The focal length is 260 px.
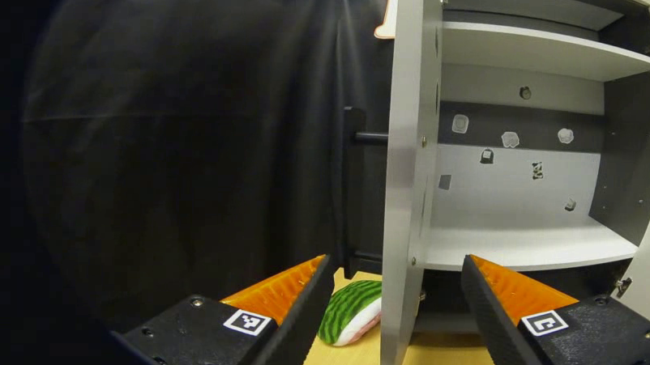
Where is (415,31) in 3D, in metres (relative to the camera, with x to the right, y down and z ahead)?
(0.041, -0.087, 0.104)

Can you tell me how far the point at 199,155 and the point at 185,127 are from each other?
0.255ft

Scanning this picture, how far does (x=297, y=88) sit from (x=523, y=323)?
83.1 cm

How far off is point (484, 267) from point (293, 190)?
732mm

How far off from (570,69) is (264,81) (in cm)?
75.7

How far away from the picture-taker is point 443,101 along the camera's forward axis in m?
0.514

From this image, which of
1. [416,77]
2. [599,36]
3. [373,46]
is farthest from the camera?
[373,46]

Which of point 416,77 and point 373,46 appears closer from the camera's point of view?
point 416,77

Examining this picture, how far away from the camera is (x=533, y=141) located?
0.437 m

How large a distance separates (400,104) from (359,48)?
893mm

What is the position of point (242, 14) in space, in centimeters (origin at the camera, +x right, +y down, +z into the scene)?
(-24.9, -45.4, 51.0)

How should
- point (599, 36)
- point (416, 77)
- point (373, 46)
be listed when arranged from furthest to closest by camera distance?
point (373, 46), point (599, 36), point (416, 77)

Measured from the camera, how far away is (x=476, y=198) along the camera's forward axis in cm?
53.4

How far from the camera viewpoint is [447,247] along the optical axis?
422 mm

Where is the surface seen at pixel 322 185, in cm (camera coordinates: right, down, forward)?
(-1.1, 1.4, 94.2)

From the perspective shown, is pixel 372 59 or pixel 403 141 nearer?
pixel 403 141

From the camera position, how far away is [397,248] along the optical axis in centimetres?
14.1

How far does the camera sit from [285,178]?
78.8 centimetres

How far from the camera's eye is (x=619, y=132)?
27.2 centimetres

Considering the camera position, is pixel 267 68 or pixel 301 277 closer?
pixel 301 277

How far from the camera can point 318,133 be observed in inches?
35.78

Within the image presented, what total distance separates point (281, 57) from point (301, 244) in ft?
2.214

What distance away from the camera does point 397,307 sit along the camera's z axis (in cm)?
15.6
